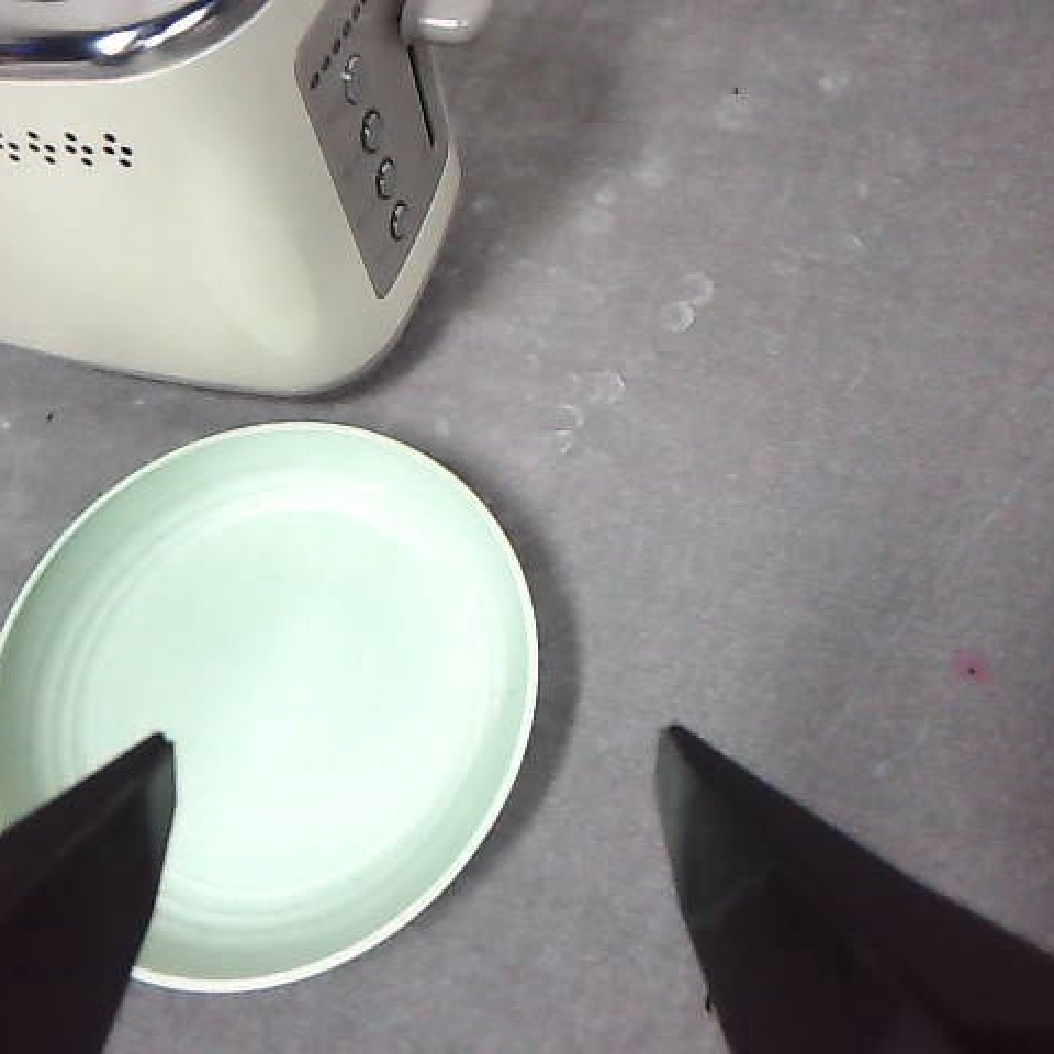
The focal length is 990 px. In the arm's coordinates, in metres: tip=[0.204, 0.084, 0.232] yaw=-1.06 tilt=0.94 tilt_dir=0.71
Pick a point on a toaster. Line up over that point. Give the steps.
Toaster: pixel (200, 192)
Spot straight below the gripper: (591, 979)
Offset right in the picture ≈ -0.086 m
Offset up in the picture ≈ 0.203 m
Picture right, in the arm's axes = (cos(yaw), sin(yaw)) = (cos(-1.06), sin(-1.06)) = (0.489, -0.872)
Picture up, in the arm's axes = (-sin(yaw), cos(yaw)) = (0.872, 0.489)
Move = offset right × picture right + offset up × picture up = -0.086 × (0.489, -0.872) + 0.203 × (0.872, 0.489) = (0.135, 0.174) m
New position = tip + move = (0.204, 0.084) + (0.135, 0.174) = (0.339, 0.258) m
Length of the move = √(0.135² + 0.174²) = 0.220 m
Lined up before the move (within 0.02 m)? 0.220 ≥ 0.02, so no
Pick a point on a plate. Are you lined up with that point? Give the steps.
Plate: pixel (293, 598)
Spot straight below the gripper: (591, 979)
Offset right in the picture ≈ -0.099 m
Offset up in the picture ≈ 0.131 m
Picture right, in the arm's axes = (cos(yaw), sin(yaw)) = (cos(-1.06), sin(-1.06)) = (0.489, -0.872)
Picture up, in the arm's axes = (-sin(yaw), cos(yaw)) = (0.872, 0.489)
Move = offset right × picture right + offset up × picture up = -0.099 × (0.489, -0.872) + 0.131 × (0.872, 0.489) = (0.066, 0.150) m
New position = tip + move = (0.204, 0.084) + (0.066, 0.150) = (0.270, 0.234) m
Length of the move = √(0.066² + 0.150²) = 0.164 m
Lined up (within 0.02 m)? 0.164 ≥ 0.02, so no
